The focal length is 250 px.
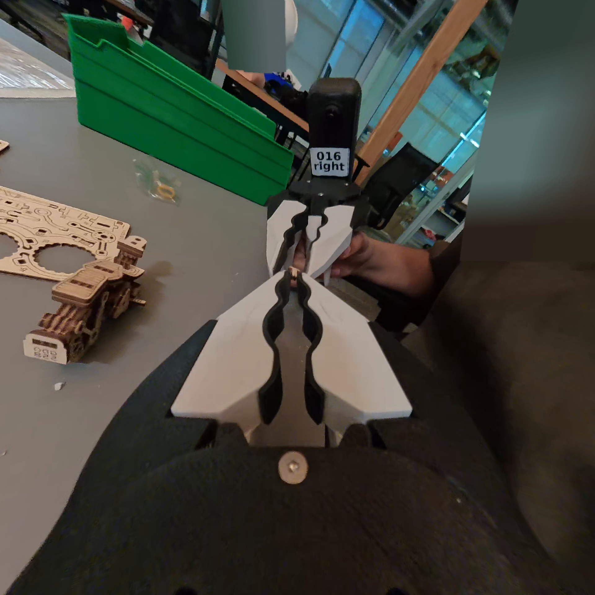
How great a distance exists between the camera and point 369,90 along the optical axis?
15.705 ft

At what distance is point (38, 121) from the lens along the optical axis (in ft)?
0.929

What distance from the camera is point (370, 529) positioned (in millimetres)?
42

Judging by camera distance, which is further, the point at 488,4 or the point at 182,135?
the point at 488,4

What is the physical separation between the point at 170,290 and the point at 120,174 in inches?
7.42

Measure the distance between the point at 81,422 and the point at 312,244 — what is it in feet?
0.536

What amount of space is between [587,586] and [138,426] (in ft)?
0.689

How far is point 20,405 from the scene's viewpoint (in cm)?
12.0

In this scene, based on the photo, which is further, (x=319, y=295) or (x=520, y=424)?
(x=520, y=424)

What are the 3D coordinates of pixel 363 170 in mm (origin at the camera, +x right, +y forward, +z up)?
(646, 2425, 1236)

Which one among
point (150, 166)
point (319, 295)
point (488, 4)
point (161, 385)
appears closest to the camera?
point (161, 385)

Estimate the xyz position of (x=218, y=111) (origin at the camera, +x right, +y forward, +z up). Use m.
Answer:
(-0.105, 0.332, 0.248)

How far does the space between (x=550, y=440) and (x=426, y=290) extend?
0.288 metres

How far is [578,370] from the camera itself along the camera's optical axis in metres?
0.152

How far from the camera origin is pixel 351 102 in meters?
0.206

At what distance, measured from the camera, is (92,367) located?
146 mm

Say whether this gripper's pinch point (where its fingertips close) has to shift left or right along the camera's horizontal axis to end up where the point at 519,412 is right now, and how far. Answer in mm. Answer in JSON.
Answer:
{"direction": "right", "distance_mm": 146}

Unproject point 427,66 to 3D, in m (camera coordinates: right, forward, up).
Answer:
(1.062, 2.039, 1.887)

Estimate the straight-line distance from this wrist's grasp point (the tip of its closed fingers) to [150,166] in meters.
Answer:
0.319

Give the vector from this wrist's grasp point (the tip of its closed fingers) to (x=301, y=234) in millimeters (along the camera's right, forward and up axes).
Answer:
(4, 96, 48)

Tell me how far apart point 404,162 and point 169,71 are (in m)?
2.003

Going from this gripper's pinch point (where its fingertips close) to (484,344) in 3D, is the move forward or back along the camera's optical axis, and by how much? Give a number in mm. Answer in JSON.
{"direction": "forward", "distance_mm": 55}

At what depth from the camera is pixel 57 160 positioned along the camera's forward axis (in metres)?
0.255

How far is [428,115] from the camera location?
493.1 centimetres

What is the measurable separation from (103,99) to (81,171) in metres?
0.123

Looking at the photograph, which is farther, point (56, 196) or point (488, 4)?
point (488, 4)

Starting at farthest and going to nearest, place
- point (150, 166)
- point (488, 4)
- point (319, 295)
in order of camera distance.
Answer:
point (488, 4) > point (150, 166) > point (319, 295)
